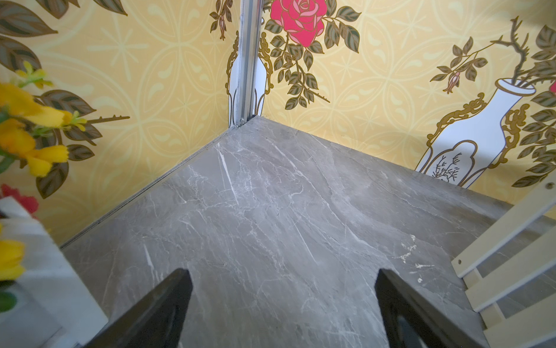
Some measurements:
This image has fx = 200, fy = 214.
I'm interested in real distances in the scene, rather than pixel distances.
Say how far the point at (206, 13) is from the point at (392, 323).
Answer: approx. 43.7 cm
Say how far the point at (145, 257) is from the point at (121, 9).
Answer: approx. 25.6 cm
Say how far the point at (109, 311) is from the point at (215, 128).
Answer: approx. 37.3 cm
